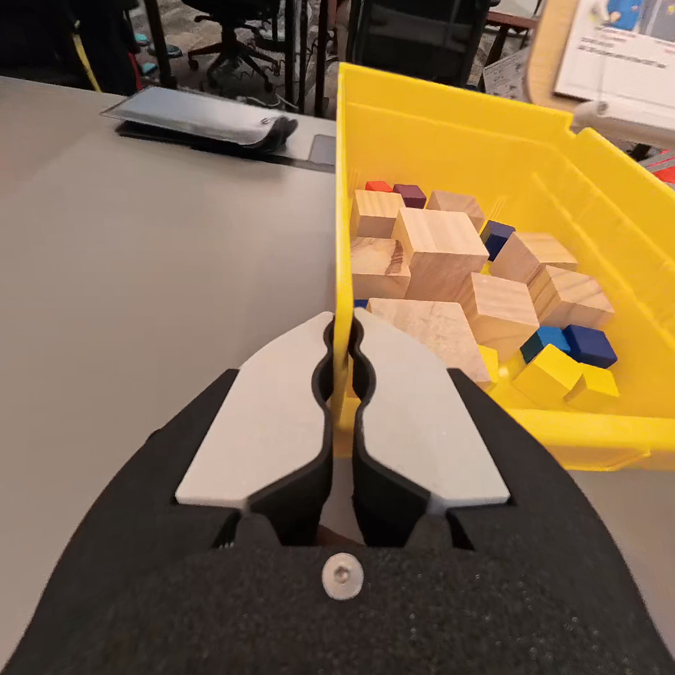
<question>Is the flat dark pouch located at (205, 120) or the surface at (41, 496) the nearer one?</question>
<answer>The surface at (41, 496) is closest.</answer>
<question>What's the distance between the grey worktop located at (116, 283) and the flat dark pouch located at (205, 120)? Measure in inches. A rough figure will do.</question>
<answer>I get 11in.</answer>
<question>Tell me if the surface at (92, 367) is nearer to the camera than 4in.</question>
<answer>no</answer>
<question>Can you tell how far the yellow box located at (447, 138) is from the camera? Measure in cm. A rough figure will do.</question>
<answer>31cm from the camera.</answer>
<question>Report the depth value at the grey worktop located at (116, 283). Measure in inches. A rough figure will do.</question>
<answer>Its depth is about 11in.</answer>
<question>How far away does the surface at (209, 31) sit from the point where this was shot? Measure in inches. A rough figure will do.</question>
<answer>About 124in from the camera.</answer>
